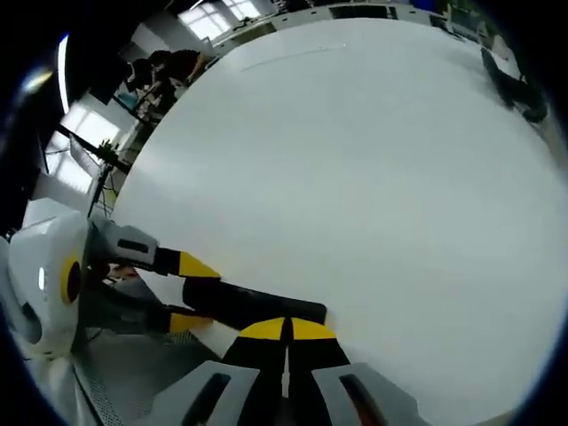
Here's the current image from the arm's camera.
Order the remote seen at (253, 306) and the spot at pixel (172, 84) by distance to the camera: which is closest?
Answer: The remote seen at (253, 306)
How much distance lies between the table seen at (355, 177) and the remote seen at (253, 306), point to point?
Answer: 14.1 centimeters
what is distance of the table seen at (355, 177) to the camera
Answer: 15.5 centimeters
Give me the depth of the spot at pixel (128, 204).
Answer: 39.9 centimeters
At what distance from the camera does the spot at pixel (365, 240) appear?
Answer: 13.5 centimeters
